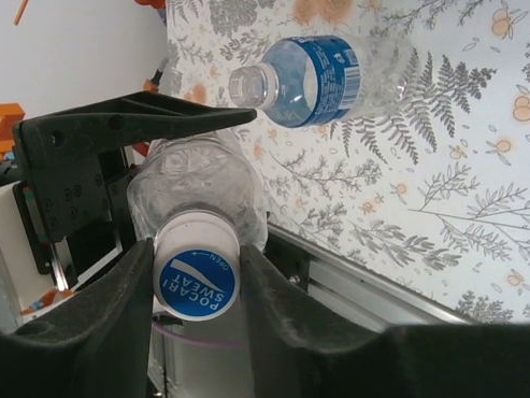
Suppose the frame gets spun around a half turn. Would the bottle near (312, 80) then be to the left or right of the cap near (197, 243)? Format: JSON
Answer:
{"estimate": "left"}
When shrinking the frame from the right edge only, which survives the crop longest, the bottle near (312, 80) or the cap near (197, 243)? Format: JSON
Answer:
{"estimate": "the cap"}
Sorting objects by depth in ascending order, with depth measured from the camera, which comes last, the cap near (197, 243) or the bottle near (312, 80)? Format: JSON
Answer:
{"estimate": "the bottle"}
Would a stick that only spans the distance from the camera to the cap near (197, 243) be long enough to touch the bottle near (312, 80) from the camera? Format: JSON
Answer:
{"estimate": "no"}
